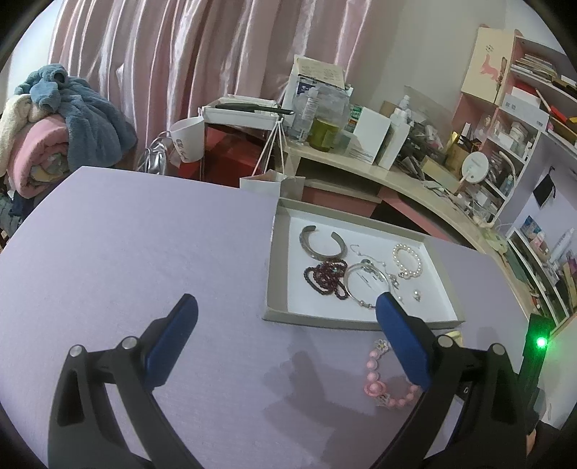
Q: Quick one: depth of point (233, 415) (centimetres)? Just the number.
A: 13.3
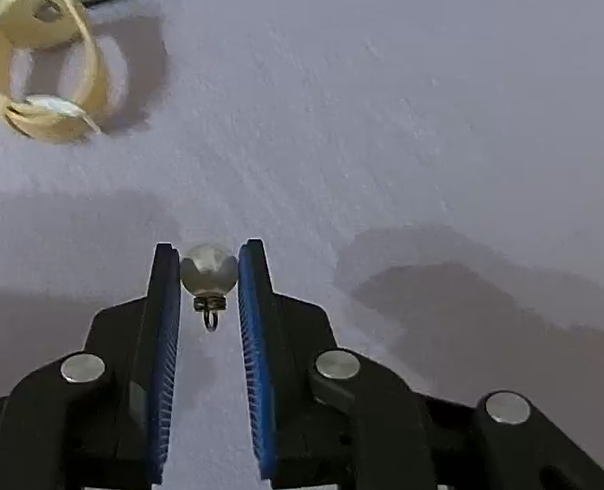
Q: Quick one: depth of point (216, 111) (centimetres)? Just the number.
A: 21.1
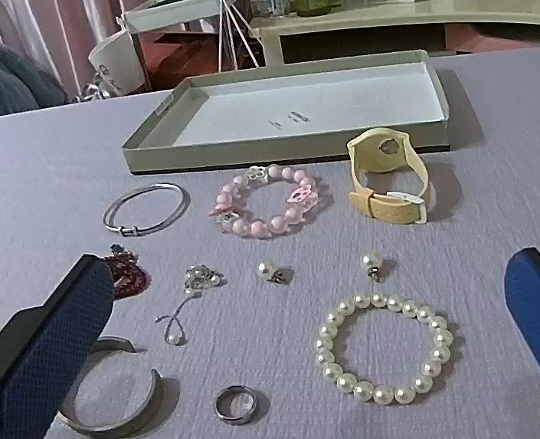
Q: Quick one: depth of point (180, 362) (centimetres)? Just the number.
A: 25.1
